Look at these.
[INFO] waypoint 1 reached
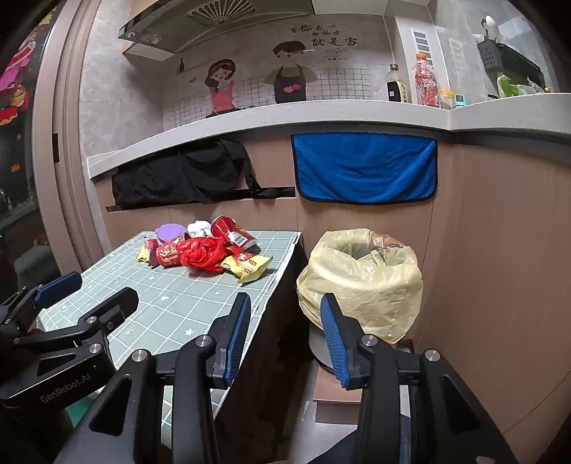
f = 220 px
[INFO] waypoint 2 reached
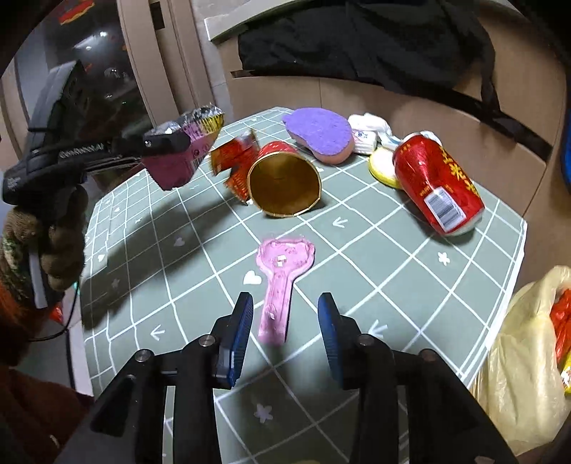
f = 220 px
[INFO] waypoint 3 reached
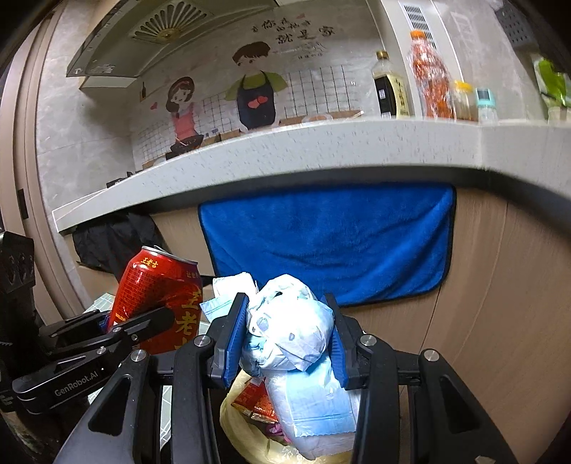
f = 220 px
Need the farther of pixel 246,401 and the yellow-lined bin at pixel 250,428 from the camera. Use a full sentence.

Comparing the yellow-lined bin at pixel 250,428 and pixel 246,401, the more distant object is pixel 246,401.

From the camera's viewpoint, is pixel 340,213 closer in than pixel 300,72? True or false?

True

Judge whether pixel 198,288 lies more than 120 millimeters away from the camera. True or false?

True

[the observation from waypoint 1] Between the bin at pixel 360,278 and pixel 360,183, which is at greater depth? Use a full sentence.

Ranking the bin at pixel 360,278 and pixel 360,183 by depth, the farther comes out as pixel 360,183.

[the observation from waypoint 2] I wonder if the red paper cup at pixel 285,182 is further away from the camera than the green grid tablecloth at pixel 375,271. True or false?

True

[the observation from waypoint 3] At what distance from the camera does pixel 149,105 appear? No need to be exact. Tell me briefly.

The z-distance from the camera to pixel 149,105 is 858 millimeters.

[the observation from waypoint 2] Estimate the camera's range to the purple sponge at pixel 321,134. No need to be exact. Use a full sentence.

Seen from the camera, the purple sponge at pixel 321,134 lies at a depth of 263 millimeters.

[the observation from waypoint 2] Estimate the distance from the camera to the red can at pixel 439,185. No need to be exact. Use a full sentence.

Measured from the camera, the red can at pixel 439,185 is 157 millimeters away.

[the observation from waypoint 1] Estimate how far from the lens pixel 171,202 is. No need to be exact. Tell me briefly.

The image puts pixel 171,202 at a depth of 645 millimeters.

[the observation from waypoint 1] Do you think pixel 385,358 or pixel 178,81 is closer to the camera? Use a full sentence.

For pixel 385,358 versus pixel 178,81, closer to the camera is pixel 385,358.

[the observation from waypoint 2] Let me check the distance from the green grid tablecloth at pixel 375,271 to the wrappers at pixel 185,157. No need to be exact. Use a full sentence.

The estimated distance from the wrappers at pixel 185,157 to the green grid tablecloth at pixel 375,271 is 192 millimeters.

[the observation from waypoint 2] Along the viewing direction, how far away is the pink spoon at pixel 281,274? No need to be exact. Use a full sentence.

The z-distance from the camera to the pink spoon at pixel 281,274 is 177 millimeters.

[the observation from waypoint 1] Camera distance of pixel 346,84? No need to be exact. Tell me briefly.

The distance between the lens and pixel 346,84 is 828 millimeters.

